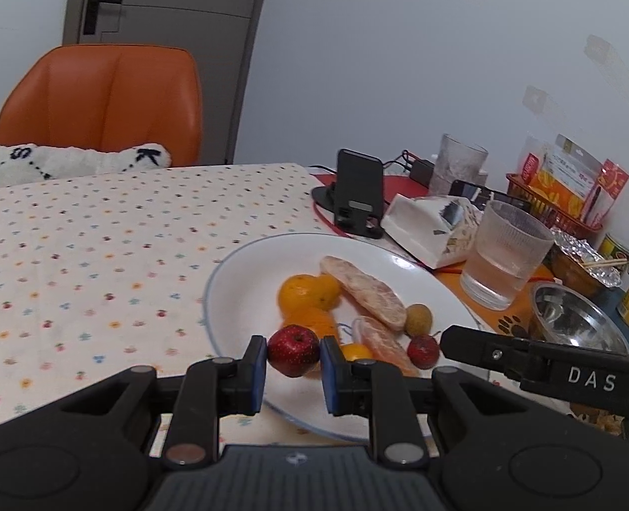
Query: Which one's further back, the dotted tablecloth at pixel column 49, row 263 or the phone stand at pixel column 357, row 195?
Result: The phone stand
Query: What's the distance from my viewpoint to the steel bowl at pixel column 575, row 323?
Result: 34.0 centimetres
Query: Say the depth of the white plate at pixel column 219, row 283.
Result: 24.7 centimetres
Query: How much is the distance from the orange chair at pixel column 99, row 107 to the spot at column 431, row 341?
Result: 75.6 centimetres
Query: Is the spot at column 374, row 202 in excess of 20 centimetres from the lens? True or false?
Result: True
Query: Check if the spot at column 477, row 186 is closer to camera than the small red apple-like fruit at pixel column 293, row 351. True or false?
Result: False
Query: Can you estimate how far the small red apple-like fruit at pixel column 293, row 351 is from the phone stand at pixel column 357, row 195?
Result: 33.3 centimetres
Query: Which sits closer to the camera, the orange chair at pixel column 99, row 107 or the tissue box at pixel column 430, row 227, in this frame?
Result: The tissue box
